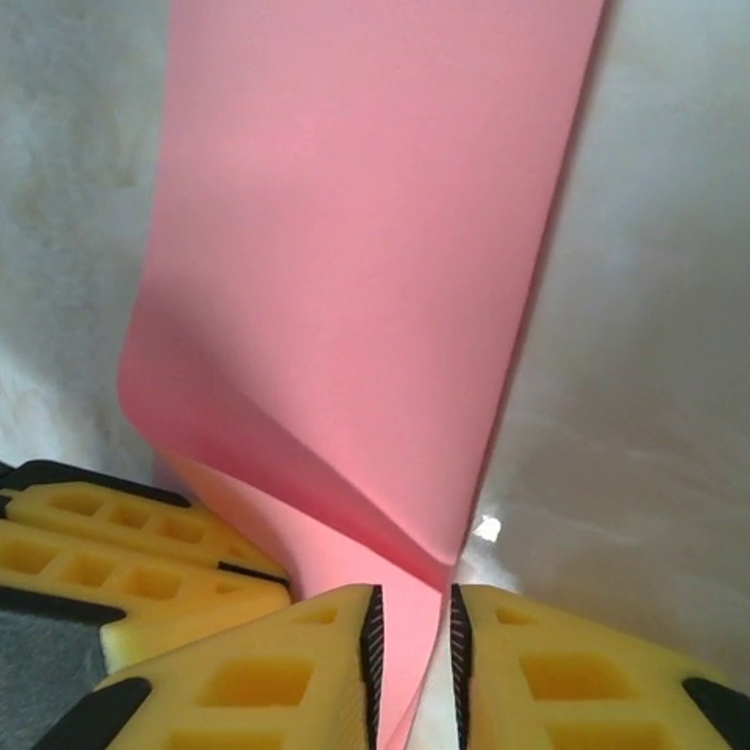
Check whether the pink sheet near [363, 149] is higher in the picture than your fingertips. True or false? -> True.
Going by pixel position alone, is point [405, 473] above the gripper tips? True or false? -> True.
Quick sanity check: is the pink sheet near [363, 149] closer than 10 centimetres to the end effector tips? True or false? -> True.
